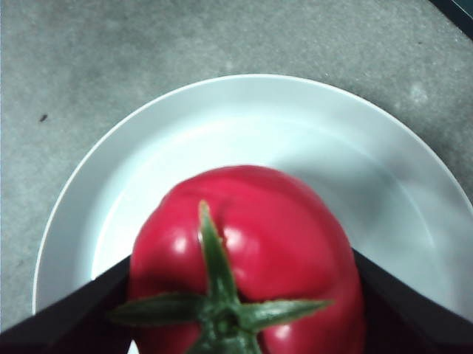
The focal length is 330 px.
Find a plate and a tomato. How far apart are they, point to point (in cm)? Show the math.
Plate: at (403, 210), depth ≈ 13.9 cm
Tomato: at (288, 251), depth ≈ 7.8 cm
Offset across the image ≈ 5.6 cm
Depth offset = 13.9 − 7.8 = 6.1 cm
Distance = √(offset across the image² + depth offset²) = √(5.6² + 6.1²) = 8.3 cm
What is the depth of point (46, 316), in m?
0.077
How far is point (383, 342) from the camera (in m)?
0.086
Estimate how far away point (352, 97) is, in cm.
13.6
